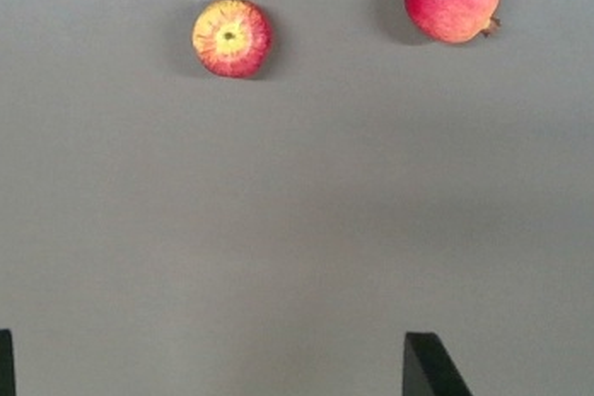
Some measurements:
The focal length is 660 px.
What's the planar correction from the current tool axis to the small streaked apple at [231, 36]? It's 0.2in left and 3.7in up.
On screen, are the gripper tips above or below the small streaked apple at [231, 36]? The gripper tips appear below the small streaked apple at [231, 36] in the 2D image.
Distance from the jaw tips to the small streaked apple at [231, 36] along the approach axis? I'd say 16.3in.
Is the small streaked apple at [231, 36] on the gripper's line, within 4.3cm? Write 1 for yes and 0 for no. 0
